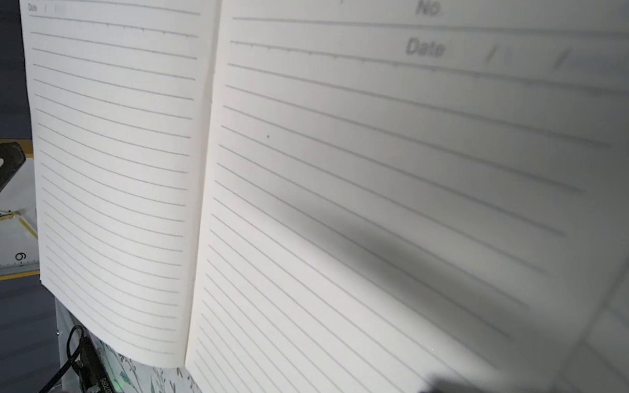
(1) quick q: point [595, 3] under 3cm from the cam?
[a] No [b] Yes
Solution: a
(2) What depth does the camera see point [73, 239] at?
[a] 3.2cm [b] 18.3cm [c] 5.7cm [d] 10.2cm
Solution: b
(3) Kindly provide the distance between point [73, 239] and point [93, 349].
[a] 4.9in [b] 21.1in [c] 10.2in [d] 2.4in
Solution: c
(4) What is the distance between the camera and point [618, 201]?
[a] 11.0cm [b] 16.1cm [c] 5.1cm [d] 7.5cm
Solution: d
